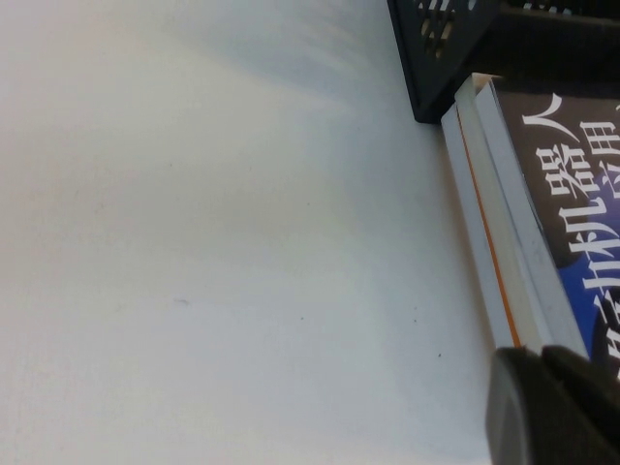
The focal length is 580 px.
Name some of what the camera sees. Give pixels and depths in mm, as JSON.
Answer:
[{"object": "pale-edged book", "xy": [488, 253], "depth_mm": 324}]

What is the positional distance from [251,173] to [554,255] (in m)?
0.167

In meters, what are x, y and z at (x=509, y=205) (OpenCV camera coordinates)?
(0.107, -0.018, 0.310)

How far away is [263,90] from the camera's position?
36.7 cm

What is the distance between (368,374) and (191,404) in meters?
0.091

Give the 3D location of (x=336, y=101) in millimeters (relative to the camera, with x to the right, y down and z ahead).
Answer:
(20, -91, 382)

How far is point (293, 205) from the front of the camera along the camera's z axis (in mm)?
337

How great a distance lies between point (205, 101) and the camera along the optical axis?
1.148 ft

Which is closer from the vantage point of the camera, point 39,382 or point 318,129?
point 39,382

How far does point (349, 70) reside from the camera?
0.398 meters

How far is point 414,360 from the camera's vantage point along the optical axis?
0.312 meters

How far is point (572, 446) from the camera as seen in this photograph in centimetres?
7.5

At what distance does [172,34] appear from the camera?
363mm

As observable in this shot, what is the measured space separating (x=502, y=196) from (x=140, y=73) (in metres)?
0.217

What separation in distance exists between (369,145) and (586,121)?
0.126 metres

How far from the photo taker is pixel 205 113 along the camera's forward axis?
0.346 metres

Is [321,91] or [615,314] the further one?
[321,91]

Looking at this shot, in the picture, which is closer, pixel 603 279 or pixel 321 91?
pixel 603 279
